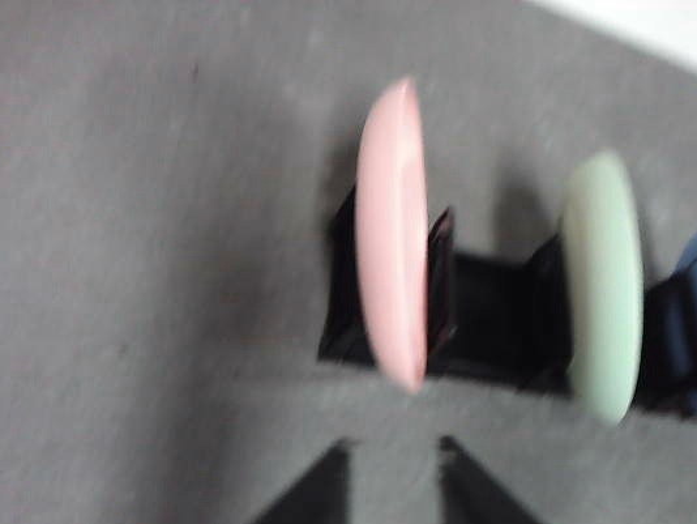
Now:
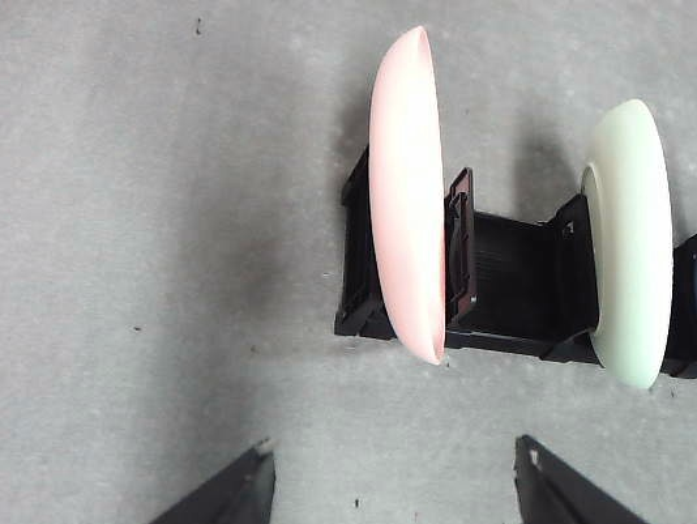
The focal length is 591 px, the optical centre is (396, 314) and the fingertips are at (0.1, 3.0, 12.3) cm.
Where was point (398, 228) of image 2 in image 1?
[382, 263]
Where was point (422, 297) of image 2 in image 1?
[403, 328]
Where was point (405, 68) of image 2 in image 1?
[392, 118]
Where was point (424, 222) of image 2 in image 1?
[407, 259]
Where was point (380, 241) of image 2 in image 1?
[364, 274]
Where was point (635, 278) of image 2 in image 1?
[606, 318]
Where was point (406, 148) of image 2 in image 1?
[392, 189]
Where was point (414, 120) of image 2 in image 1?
[400, 164]
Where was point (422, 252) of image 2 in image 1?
[404, 286]
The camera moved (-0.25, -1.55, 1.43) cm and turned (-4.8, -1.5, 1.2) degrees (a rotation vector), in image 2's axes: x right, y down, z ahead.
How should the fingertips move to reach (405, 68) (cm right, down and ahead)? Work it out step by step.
Match in image 1: (392, 118)
Lens distortion: small
With the camera's turn undone = (392, 118) rotated by (4.8, 1.5, -1.2) degrees = (403, 61)
Shift in y = 61 − 68 = -7 px, too small to triangulate
Estimated depth ≈ 30.3 cm
Right of the camera = (x − centre x) × depth / focal length = (405 − 396) × 30.3 / 591 = 0.5 cm
Down from the camera = (y − centre y) × depth / focal length = (68 − 314) × 30.3 / 591 = -12.6 cm
Offset = (right, down, depth) − fingertips = (0.5, -12.6, 30.3) − (0.1, 3.0, 12.3) = (0.4, -15.6, 18.0) cm
Is that point where the fingertips would close? no
